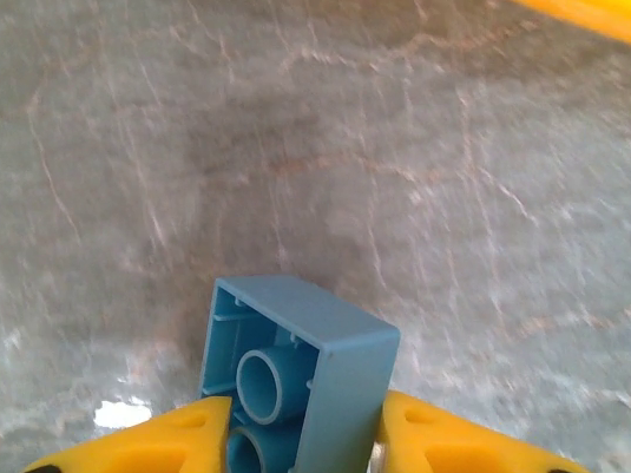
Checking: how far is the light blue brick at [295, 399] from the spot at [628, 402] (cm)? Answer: That's roughly 10.5 centimeters.
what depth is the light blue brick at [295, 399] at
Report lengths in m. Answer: Maybe 0.079 meters.
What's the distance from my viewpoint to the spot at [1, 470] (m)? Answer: Maybe 0.110 meters.
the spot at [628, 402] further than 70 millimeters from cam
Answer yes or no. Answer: yes
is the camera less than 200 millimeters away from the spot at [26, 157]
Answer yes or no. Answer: yes
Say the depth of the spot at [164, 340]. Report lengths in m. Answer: Roughly 0.109 meters from the viewpoint.
